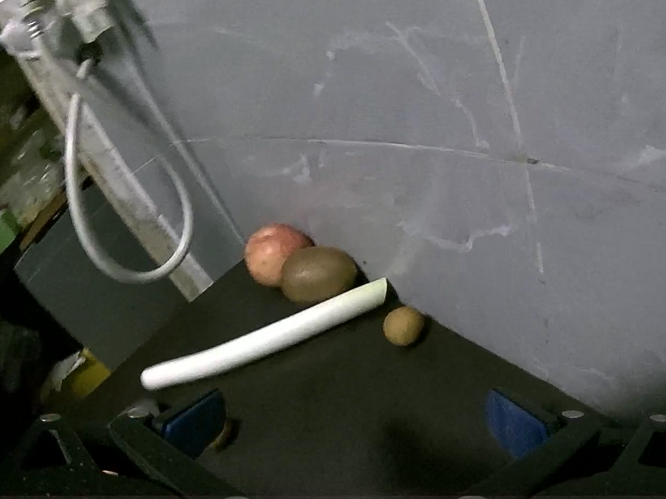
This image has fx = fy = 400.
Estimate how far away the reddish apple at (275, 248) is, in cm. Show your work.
Real span ≈ 6.2 cm
Edge pixels: (251, 276), (294, 227)
Apparent span = √((294 - 251)² + (276 - 227)²) = 65 px
Distance from the camera = focal length · real span / apparent span = 400 · 6.2 / 65 = 38.2 cm
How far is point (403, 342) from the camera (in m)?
0.274
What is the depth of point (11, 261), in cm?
132.8
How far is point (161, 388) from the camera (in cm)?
36.1
